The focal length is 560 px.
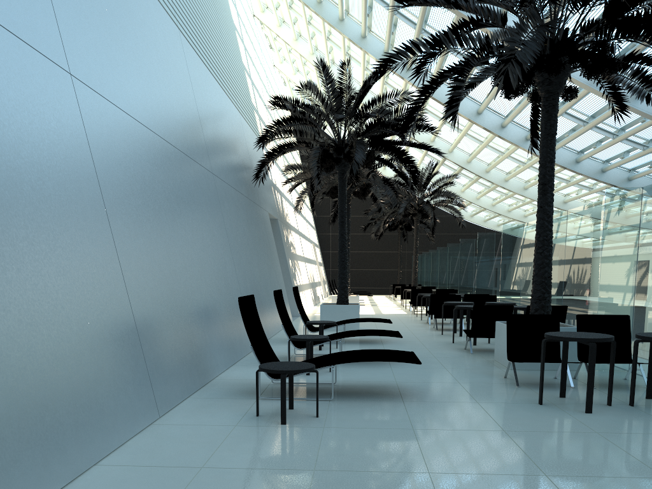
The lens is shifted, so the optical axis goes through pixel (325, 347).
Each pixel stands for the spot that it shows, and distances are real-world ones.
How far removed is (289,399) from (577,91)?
271 inches

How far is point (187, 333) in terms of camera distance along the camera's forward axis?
6790 mm

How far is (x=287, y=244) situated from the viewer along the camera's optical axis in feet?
63.6

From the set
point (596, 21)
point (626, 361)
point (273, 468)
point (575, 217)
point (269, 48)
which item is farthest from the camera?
point (269, 48)

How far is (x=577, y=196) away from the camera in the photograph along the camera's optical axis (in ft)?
78.1

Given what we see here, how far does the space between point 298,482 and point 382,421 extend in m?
1.73

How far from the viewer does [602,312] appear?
8112mm

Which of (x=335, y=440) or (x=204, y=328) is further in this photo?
(x=204, y=328)

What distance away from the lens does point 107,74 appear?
19.5 ft

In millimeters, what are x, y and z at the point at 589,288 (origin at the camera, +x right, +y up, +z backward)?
(4568, 1022, -9608)

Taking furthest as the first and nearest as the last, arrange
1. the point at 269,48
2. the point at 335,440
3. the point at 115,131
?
1. the point at 269,48
2. the point at 115,131
3. the point at 335,440

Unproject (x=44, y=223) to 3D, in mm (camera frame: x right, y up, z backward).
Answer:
(-2078, 917, -4104)

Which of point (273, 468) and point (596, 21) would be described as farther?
point (596, 21)

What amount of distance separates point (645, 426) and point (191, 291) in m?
5.42

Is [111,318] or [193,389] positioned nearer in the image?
[111,318]

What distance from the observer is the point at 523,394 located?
6591 mm

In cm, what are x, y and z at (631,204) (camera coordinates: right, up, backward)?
(434, 204, -789)

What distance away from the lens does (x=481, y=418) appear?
5473 mm

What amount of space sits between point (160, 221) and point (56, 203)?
2.36 meters

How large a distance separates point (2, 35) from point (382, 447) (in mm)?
4227

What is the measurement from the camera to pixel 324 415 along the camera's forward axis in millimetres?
5572

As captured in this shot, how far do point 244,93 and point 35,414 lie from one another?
15160 mm

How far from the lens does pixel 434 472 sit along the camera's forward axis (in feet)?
13.0
